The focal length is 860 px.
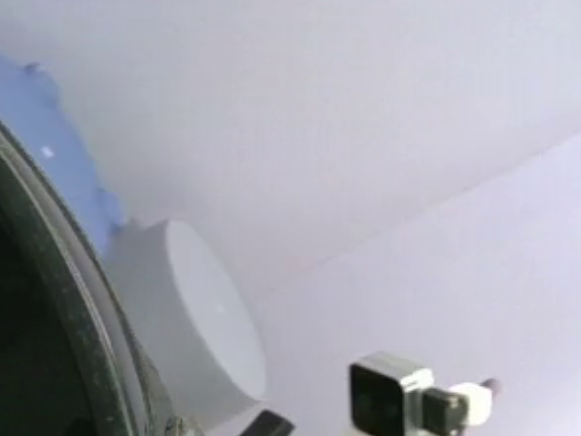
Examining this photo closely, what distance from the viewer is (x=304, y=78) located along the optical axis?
817 millimetres

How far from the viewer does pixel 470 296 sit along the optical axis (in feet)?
3.27

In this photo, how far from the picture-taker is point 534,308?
0.96 m

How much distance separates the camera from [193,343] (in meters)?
0.71

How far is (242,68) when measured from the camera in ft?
2.57

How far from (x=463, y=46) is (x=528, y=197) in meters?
0.25

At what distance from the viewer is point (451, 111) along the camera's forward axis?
3.031 feet

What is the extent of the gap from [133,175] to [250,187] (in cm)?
13.3

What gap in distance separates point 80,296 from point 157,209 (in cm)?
78.8

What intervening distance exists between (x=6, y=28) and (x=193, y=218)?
0.31m

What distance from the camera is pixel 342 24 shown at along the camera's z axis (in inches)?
30.90

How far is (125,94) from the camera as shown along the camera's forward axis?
0.76 m

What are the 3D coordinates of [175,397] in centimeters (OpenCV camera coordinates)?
(-10.1, 15.6, 72.6)

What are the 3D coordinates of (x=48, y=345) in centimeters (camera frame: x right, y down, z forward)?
(-5.2, 2.7, 17.7)

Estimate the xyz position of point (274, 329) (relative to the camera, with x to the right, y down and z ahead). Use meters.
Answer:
(-0.023, 0.140, 1.061)

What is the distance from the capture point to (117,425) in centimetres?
10.2

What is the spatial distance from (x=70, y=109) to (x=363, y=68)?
278mm

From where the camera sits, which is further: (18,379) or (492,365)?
(492,365)

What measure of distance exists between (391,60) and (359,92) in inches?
1.66
